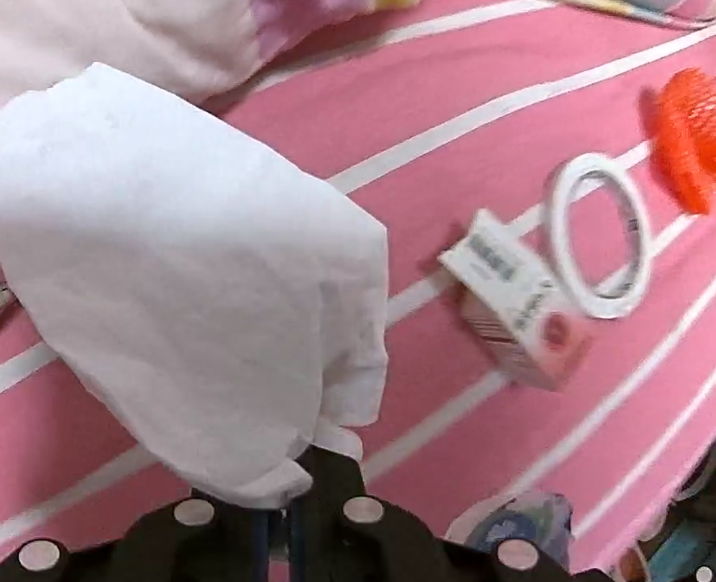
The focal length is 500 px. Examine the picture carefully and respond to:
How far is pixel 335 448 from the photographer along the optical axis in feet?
0.343

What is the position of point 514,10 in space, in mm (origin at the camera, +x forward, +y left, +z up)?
(287, -113, 187)

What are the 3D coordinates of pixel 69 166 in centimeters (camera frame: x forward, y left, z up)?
(7.0, 4.7, 2.1)

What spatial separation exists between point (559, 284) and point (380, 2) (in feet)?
0.603

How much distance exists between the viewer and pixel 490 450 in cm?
25.4

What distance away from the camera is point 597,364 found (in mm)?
284

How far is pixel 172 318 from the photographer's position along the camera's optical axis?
78 mm

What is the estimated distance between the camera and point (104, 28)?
11.2 cm

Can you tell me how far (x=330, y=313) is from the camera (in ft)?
0.313

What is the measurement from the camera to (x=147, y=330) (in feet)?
0.251

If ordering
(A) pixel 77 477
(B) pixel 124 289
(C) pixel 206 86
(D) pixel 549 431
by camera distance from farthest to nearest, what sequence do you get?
(D) pixel 549 431 → (A) pixel 77 477 → (C) pixel 206 86 → (B) pixel 124 289

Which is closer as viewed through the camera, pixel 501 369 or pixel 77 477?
pixel 77 477

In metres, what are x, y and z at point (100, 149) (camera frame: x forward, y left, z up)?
(0.073, 0.043, 0.024)

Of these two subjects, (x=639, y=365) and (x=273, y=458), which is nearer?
(x=273, y=458)

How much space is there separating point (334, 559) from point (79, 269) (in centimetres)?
6.2

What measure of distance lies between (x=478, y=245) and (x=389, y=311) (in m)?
0.053

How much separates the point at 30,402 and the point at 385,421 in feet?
0.534

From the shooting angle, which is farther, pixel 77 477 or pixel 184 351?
pixel 77 477

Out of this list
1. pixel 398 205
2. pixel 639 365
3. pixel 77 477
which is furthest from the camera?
pixel 639 365

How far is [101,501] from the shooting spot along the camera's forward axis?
0.184 metres

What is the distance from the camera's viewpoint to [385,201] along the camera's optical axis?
237 mm

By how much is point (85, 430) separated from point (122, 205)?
15.4 centimetres

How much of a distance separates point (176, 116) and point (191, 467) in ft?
0.208
